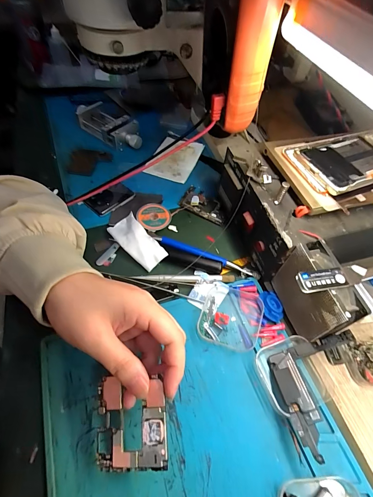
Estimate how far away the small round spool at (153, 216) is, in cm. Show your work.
Opposite edges: (136, 217), (171, 217)
Real span: about 4.8 cm
Apparent span = 171 - 136 = 35 px
Focal length: about 280 px
Depth = focal length * real span / apparent span = 280 * 4.8 / 35 = 38.4 cm
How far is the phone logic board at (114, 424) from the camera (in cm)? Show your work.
Opposite edges: (113, 376), (113, 471)
Real span: about 7.5 cm
Apparent span = 471 - 376 = 95 px
Depth = focal length * real span / apparent span = 280 * 7.5 / 95 = 22.1 cm
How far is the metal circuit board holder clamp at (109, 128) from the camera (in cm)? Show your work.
Opposite edges: (77, 107), (142, 143)
Real span: about 12.9 cm
Apparent span = sqrt((142 - 77)^2 + (143 - 107)^2) = 74 px
Depth = focal length * real span / apparent span = 280 * 12.9 / 74 = 48.8 cm
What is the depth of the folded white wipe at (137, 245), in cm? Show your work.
Opposite edges: (118, 222), (157, 265)
Real span: about 7.4 cm
Apparent span = sqrt((157 - 118)^2 + (265 - 222)^2) = 58 px
Depth = focal length * real span / apparent span = 280 * 7.4 / 58 = 35.7 cm
